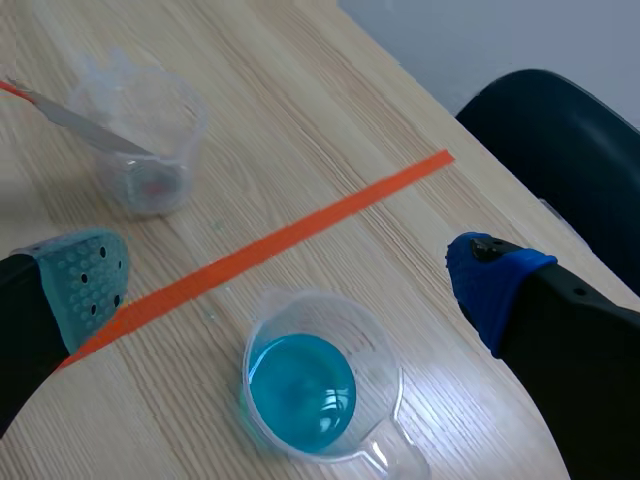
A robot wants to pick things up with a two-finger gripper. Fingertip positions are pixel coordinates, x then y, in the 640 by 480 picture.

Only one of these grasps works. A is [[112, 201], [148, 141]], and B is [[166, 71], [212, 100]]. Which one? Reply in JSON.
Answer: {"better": "A", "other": "slips"}

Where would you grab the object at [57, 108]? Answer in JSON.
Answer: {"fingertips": [[163, 151], [217, 169]]}

